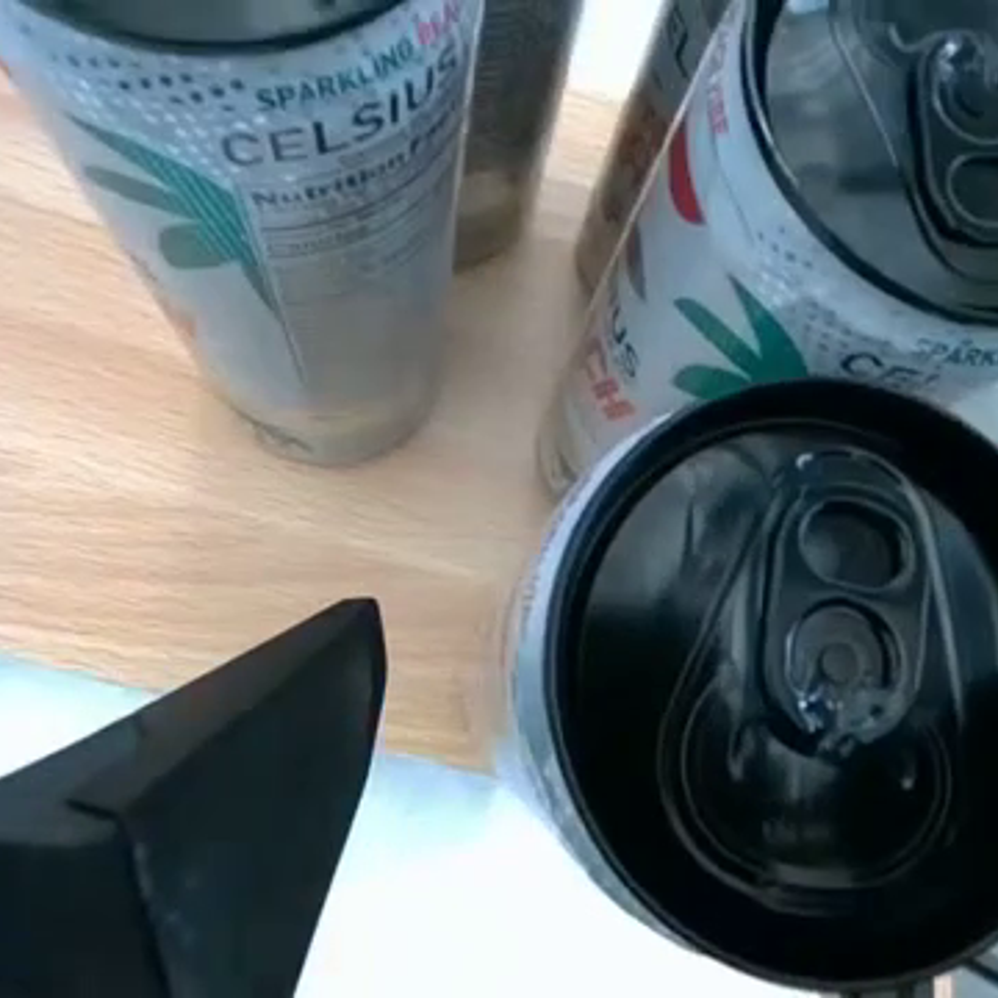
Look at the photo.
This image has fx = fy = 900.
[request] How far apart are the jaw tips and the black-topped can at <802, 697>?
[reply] The gap is 1.0 in.
